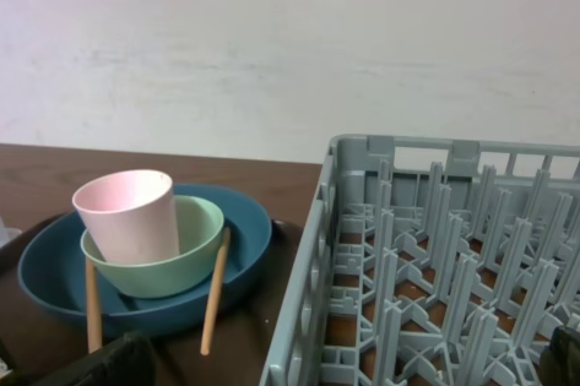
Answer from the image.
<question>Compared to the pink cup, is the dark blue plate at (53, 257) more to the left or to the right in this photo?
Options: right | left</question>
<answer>left</answer>
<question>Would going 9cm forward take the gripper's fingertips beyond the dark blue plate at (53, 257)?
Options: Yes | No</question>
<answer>No</answer>
